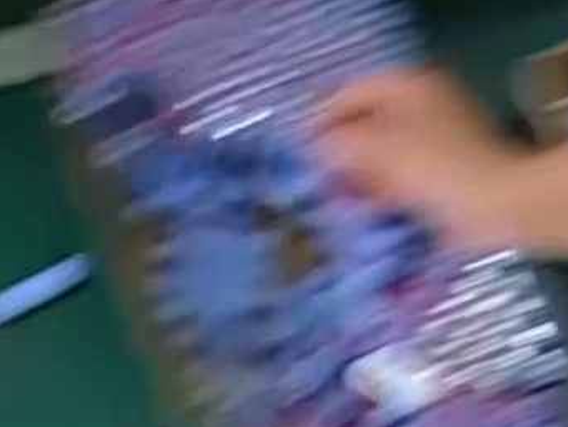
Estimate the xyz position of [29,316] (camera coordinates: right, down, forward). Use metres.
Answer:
(-0.171, 0.069, 0.875)

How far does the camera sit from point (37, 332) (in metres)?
0.871

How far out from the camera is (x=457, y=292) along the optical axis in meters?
0.807

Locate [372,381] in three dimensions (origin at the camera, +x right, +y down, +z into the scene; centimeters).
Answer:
(5.4, 10.2, 77.4)

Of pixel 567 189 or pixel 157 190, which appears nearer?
pixel 567 189

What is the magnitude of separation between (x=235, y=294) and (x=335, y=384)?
12.3 cm

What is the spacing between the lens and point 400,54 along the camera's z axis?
0.915 metres

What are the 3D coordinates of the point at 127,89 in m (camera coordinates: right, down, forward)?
(-0.103, -0.082, 0.864)

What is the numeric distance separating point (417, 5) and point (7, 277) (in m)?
0.357

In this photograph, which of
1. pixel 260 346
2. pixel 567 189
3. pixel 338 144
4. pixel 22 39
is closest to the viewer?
pixel 567 189

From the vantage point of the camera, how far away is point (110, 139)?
85.5 cm

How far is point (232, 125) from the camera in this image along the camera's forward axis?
876mm

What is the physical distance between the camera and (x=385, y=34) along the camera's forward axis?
0.918 m

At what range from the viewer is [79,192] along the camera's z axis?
0.869 metres

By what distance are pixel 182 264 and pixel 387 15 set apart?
233 millimetres

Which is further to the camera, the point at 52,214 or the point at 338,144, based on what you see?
the point at 52,214

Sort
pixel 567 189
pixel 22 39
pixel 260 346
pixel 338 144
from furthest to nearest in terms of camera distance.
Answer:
pixel 22 39
pixel 260 346
pixel 338 144
pixel 567 189

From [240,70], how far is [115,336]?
199 mm

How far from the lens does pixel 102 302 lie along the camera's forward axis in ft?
2.850

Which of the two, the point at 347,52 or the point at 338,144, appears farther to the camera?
the point at 347,52

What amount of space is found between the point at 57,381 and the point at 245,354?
128 millimetres

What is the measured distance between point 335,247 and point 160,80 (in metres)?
0.161

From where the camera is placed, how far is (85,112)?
2.851ft
